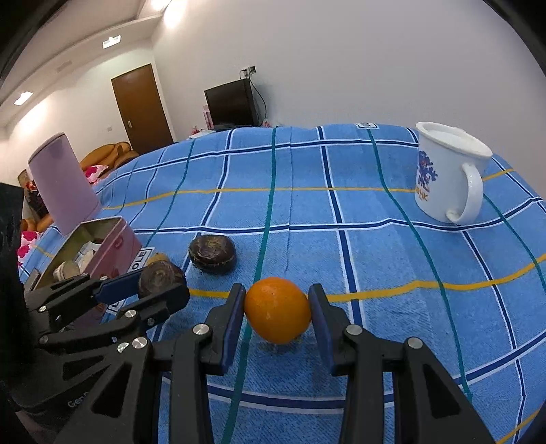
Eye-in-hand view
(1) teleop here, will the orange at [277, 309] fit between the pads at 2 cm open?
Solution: no
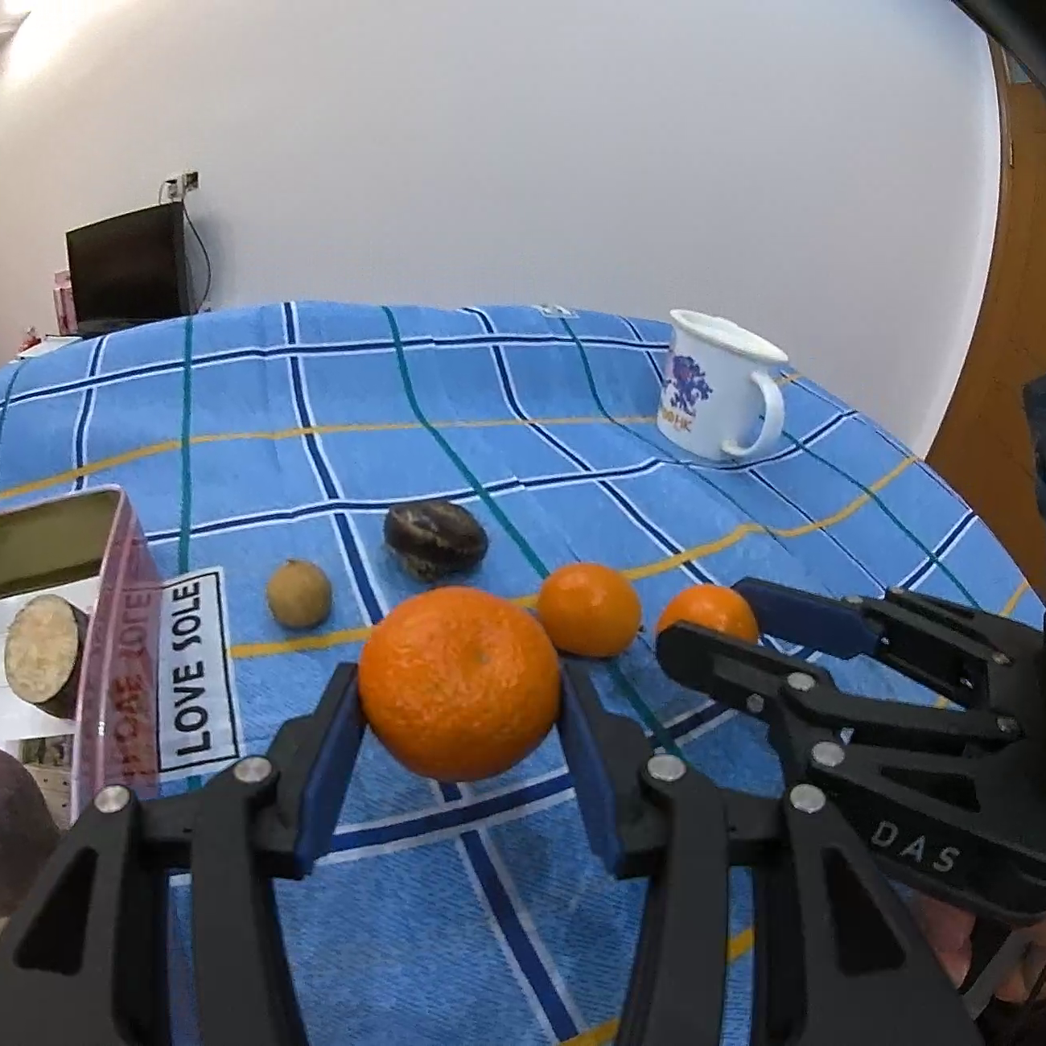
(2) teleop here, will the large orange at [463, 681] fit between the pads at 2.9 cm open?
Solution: no
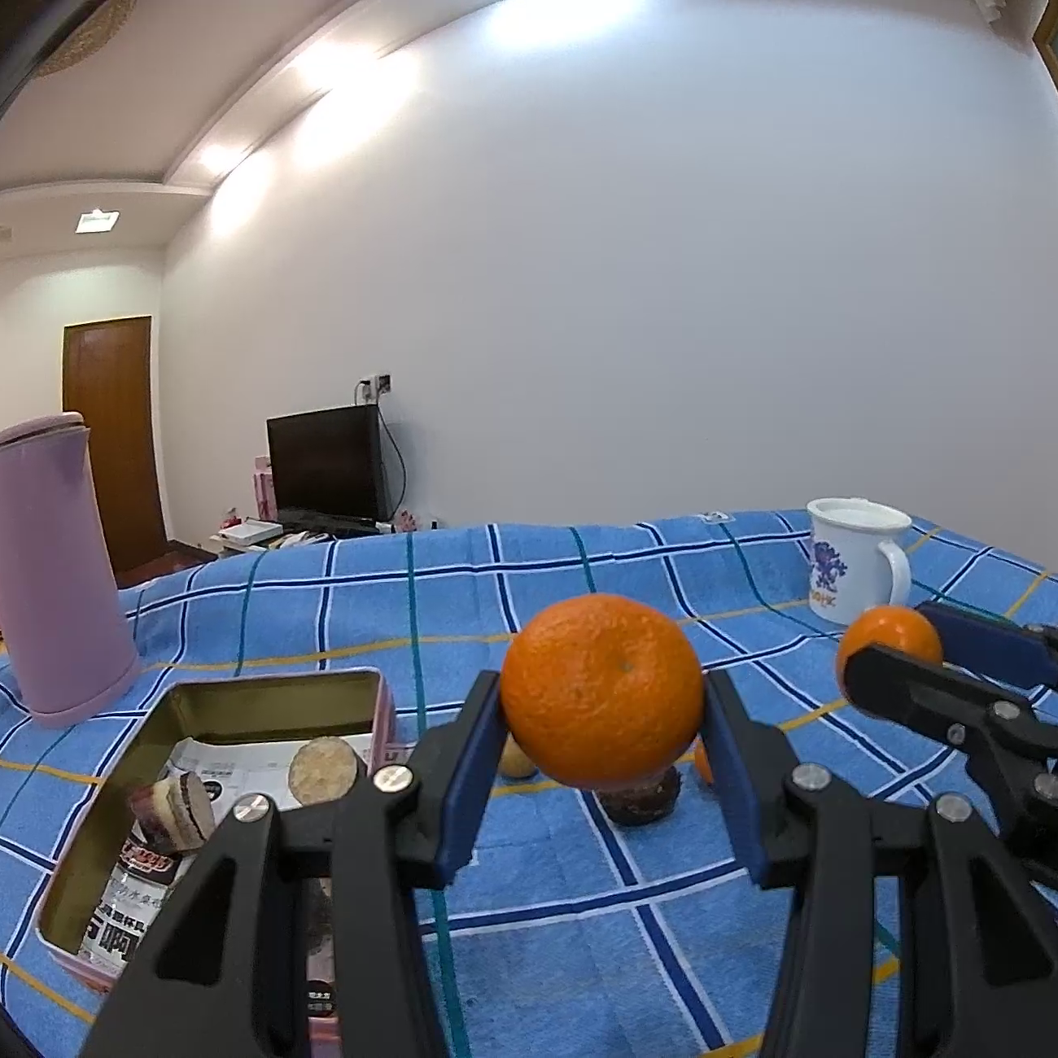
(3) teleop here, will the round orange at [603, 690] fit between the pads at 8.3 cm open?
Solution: yes
